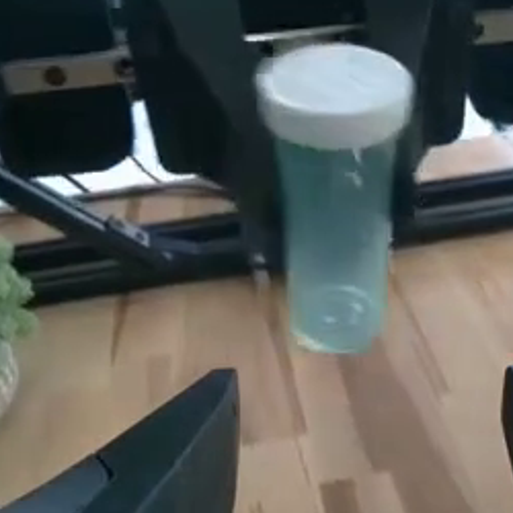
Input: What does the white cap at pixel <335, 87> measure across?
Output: Something like 26 mm.
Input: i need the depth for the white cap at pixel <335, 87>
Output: Close to 111 mm.
